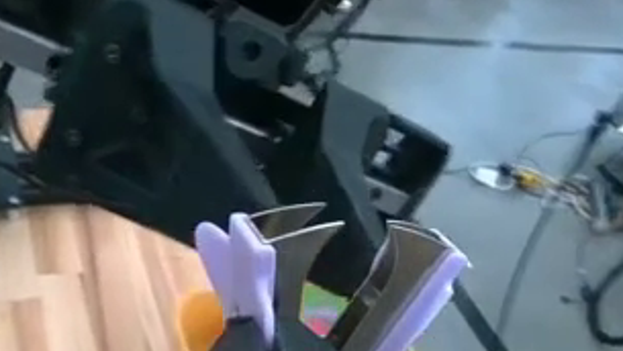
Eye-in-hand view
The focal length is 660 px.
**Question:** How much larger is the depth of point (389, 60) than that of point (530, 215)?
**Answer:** That's about 0.724 m.

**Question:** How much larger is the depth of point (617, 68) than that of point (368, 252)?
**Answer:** Point (617, 68) sits 3.833 m further back.

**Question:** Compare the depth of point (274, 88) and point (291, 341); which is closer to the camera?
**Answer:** Point (291, 341) is in front.

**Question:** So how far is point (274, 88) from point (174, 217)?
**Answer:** The distance is about 0.073 m.

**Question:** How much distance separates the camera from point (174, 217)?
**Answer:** About 0.163 m.

